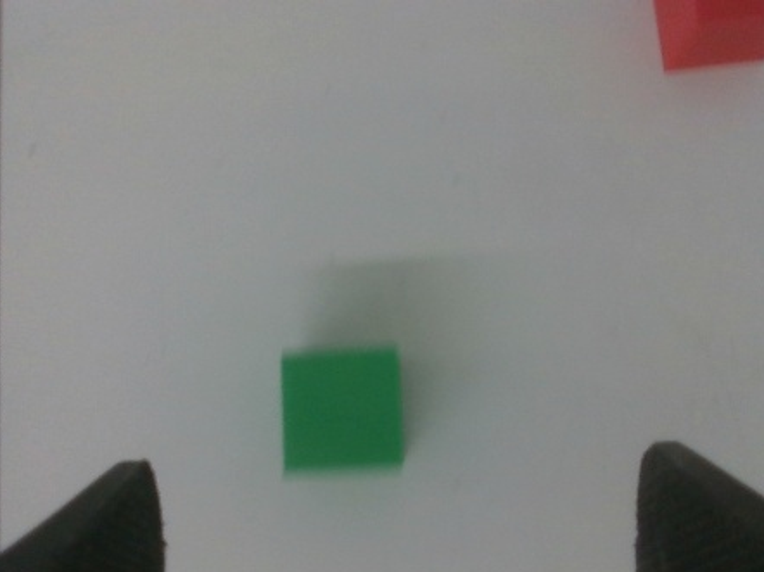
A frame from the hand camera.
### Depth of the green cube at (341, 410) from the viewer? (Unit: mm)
322 millimeters

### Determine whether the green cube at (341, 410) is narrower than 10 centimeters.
Yep

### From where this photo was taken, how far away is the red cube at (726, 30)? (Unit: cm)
34.8 centimeters

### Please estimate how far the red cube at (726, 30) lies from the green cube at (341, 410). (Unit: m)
0.238 meters

